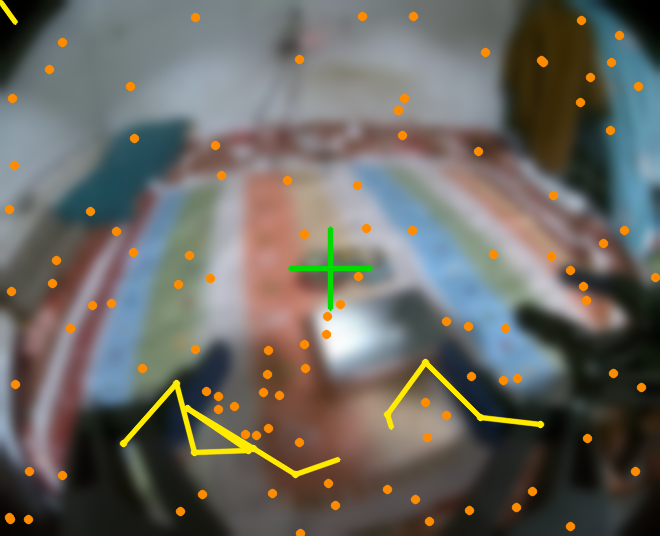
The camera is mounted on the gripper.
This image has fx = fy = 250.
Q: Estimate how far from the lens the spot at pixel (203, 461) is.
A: Around 0.188 metres.
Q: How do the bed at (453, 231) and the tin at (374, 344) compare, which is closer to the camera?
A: The tin.
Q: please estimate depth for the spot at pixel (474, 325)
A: Around 0.343 metres.
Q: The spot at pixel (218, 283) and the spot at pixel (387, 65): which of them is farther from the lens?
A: The spot at pixel (387, 65).
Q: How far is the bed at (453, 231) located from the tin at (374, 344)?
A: Around 0.350 metres.
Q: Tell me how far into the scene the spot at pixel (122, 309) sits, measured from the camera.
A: Around 0.331 metres.
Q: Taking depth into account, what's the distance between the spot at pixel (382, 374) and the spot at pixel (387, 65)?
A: Around 1.198 metres.
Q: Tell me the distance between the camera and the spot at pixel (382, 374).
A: Around 0.237 metres.
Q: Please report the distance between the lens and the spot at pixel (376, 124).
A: Around 0.980 metres.
